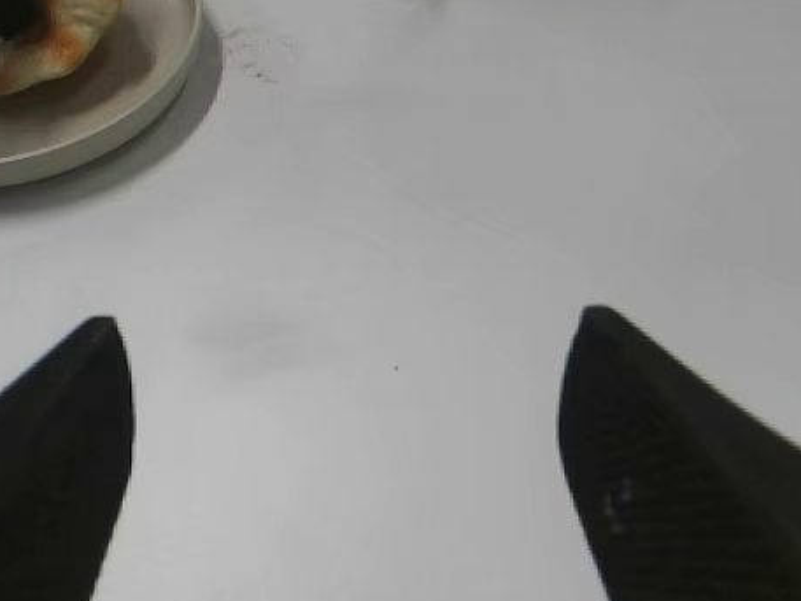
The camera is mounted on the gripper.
Q1. Please report the distance between the lens and the croissant at (60, 9).
A1. 43.3 cm

Q2. fingers to the plate at (137, 77) how far
A2. 36.5 cm

